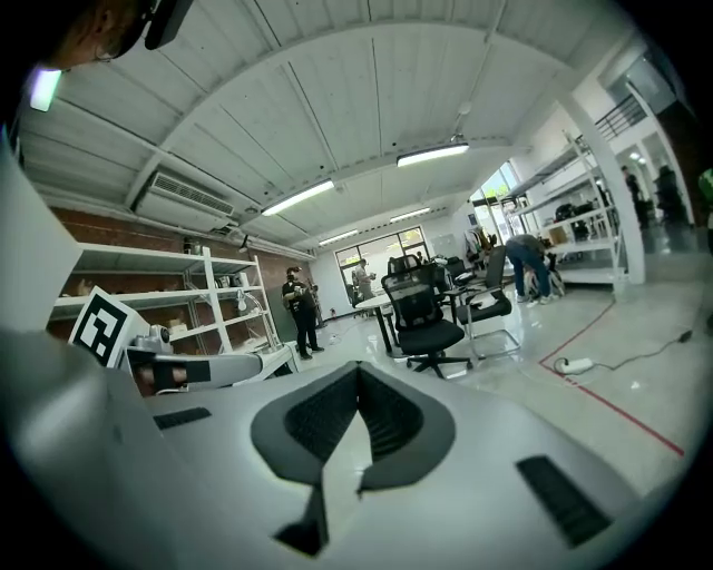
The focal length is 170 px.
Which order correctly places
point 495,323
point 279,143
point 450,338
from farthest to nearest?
1. point 495,323
2. point 279,143
3. point 450,338

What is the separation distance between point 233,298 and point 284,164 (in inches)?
92.23

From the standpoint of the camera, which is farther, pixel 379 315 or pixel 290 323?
pixel 290 323

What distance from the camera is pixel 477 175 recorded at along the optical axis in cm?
325.4

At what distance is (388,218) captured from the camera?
4.593 meters

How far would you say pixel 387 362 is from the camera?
74.19 inches

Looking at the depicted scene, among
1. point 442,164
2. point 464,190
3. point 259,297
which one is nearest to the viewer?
point 442,164

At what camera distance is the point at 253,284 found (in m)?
2.695

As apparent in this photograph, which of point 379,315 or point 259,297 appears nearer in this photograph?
point 379,315

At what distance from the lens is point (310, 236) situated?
14.587 feet

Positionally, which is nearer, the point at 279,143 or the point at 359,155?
the point at 279,143

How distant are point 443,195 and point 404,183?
1357mm

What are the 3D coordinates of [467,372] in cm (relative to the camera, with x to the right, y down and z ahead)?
(92.6, 78.1, 118.7)

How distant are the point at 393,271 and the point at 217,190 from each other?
268.6cm

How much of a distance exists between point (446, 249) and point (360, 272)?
8.698 feet

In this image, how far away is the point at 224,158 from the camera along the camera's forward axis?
4.594 ft

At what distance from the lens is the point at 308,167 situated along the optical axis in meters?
2.156

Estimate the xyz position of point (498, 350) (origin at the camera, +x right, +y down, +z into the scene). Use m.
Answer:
(1.335, 0.660, 1.267)

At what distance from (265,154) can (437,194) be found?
3.964m

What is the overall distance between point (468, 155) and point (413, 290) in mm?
3112

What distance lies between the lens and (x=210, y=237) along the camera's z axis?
2264mm

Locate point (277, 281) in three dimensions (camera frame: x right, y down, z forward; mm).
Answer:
(-2119, -4, 4145)

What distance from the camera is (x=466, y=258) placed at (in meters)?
4.562
